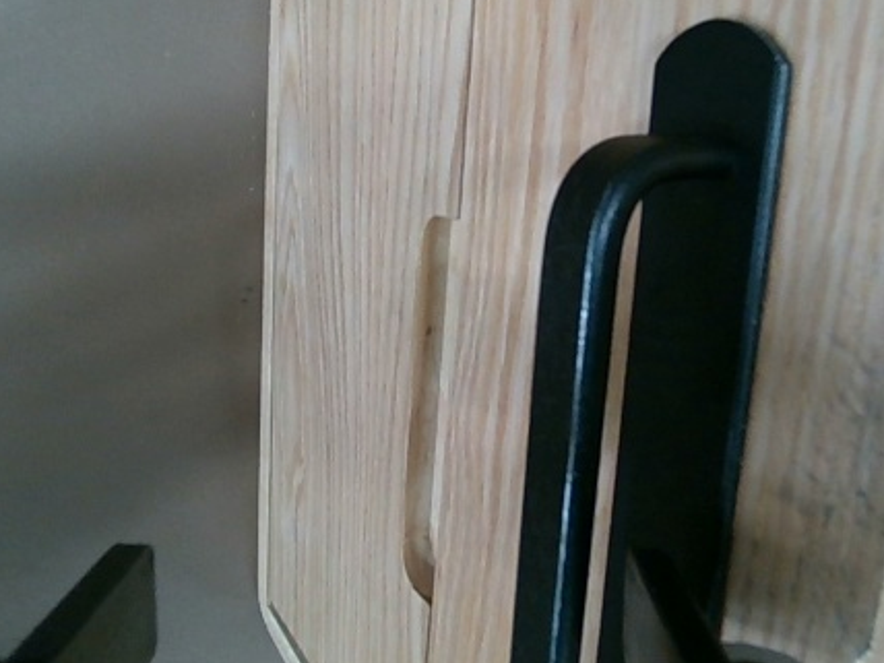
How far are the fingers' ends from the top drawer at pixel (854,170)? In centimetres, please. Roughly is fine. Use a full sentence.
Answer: Measured at the fingertips, my distance to the top drawer at pixel (854,170) is 11 centimetres.
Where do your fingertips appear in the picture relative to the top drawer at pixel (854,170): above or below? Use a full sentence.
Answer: In the picture, the fingertips are below the top drawer at pixel (854,170).
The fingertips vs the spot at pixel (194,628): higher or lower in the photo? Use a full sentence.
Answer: The fingertips are higher in the photo.
